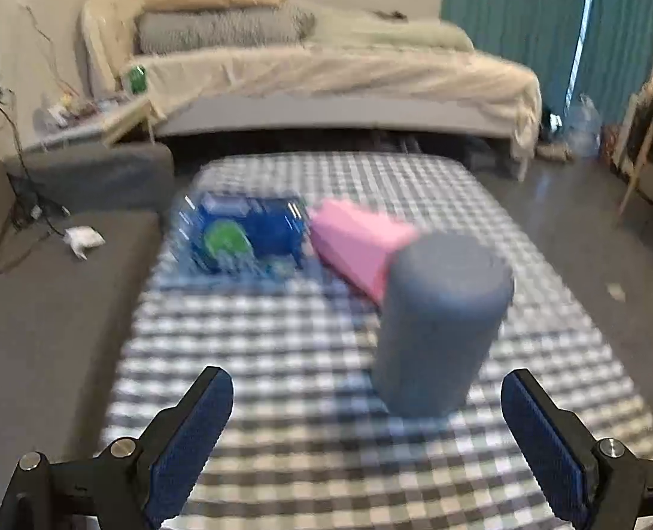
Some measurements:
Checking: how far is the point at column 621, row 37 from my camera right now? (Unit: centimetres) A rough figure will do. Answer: 206cm.
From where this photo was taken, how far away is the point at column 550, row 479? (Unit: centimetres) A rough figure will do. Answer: 7cm.
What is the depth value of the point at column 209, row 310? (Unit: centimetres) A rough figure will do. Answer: 29cm.
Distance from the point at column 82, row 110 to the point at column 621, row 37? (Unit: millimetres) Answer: 4006mm.
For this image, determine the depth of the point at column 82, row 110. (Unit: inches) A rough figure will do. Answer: 41in.
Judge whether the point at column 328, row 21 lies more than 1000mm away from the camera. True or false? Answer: True.
